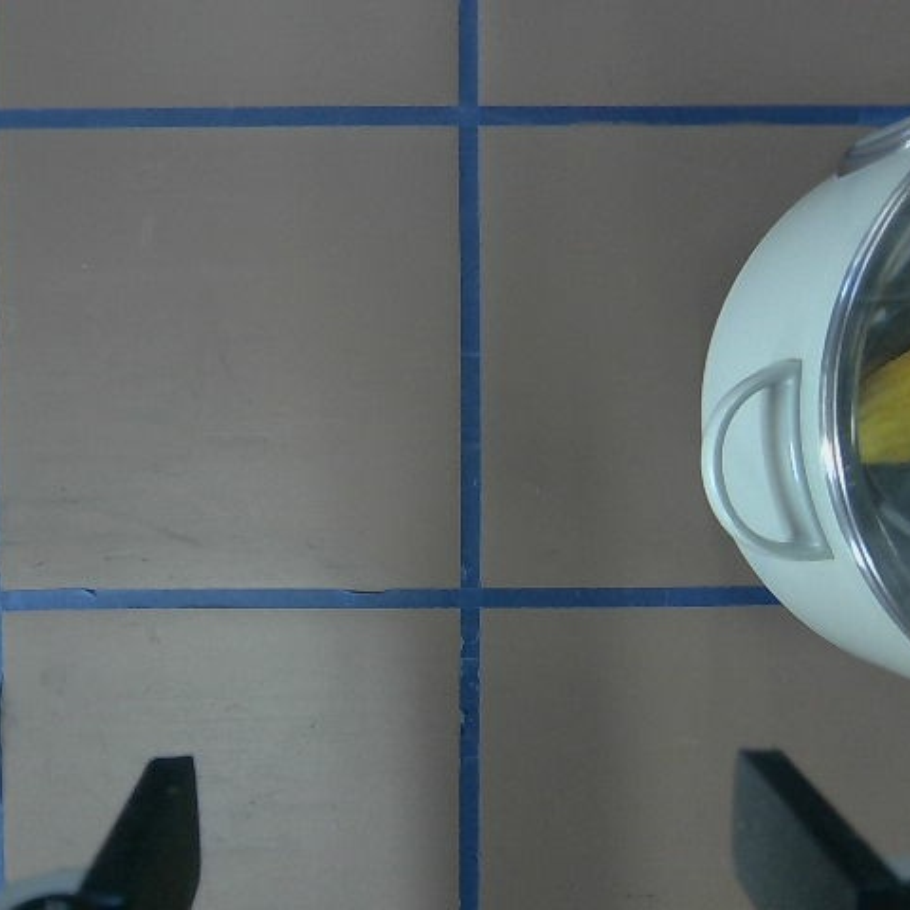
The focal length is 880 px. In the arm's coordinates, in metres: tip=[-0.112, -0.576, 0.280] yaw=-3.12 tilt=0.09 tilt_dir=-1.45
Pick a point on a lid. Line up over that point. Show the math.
Lid: at (909, 336)
Going straight down, the gripper lands at: (421, 564)
Gap right in the picture ≈ 0.211 m
Gap up in the picture ≈ 0.103 m
Picture right, in the arm's axes = (cos(yaw), sin(yaw)) = (cos(-3.12), sin(-3.12)) = (-1.000, -0.022)
Picture up, in the arm's axes = (-sin(yaw), cos(yaw)) = (0.022, -1.000)
Move = gap right × picture right + gap up × picture up = 0.211 × (-1.000, -0.022) + 0.103 × (0.022, -1.000) = (-0.209, -0.108) m
Goal = tip + move = (-0.112, -0.576) + (-0.209, -0.108) = (-0.321, -0.684) m
Distance to move = √((-0.209)² + (-0.108)²) = 0.235 m
Lined up before the move (within 0.02 m)? 0.235 ≥ 0.02, so no
